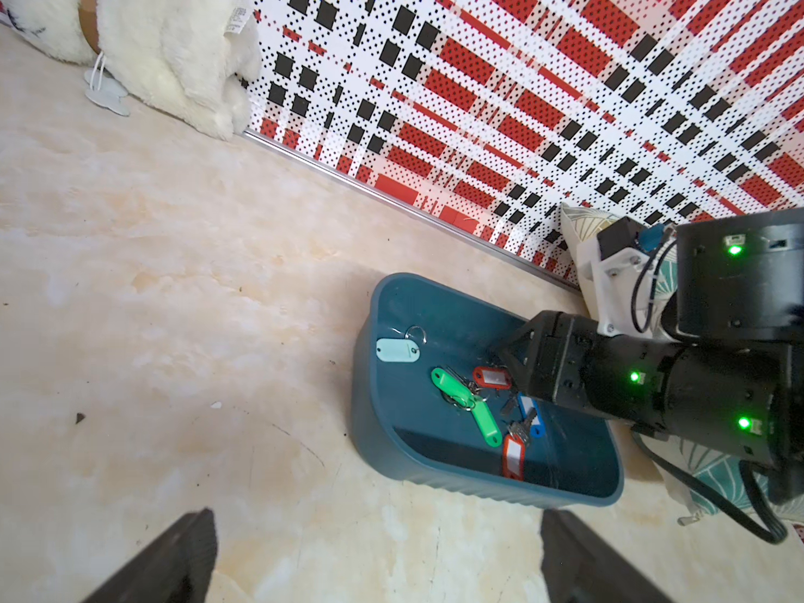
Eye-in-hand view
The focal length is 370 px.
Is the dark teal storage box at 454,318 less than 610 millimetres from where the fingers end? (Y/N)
Y

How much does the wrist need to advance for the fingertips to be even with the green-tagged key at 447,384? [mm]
~231 millimetres

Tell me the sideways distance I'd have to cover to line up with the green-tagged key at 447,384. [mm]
right: 71 millimetres

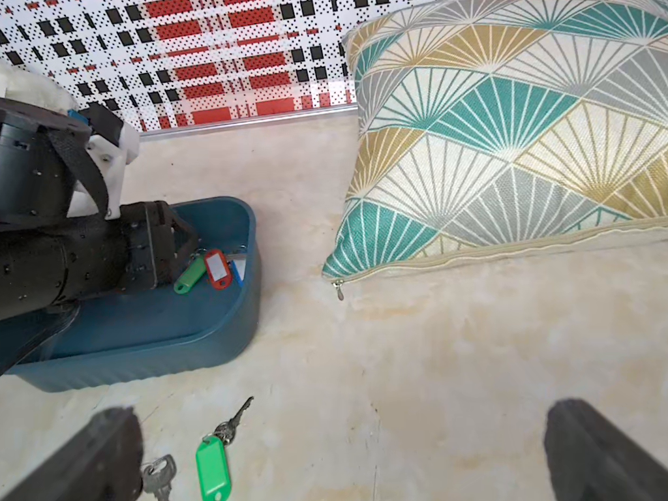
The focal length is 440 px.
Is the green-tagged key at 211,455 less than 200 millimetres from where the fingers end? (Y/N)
N

